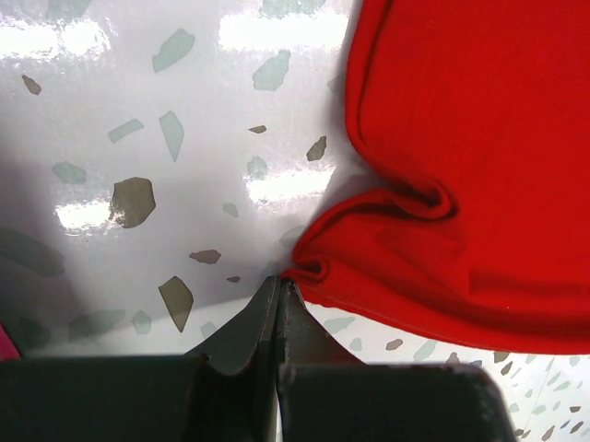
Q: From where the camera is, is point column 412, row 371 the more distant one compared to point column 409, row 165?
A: No.
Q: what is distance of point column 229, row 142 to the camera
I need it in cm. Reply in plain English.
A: Relative to the camera, point column 229, row 142 sits at a depth of 12.1 centimeters.
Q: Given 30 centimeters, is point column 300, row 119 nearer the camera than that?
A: Yes.
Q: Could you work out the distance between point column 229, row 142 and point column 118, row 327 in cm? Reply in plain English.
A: The actual distance between point column 229, row 142 and point column 118, row 327 is close to 8.4 centimeters.
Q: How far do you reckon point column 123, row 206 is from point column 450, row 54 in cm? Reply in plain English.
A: In the real scene, point column 123, row 206 and point column 450, row 54 are separated by 12.7 centimeters, point to point.
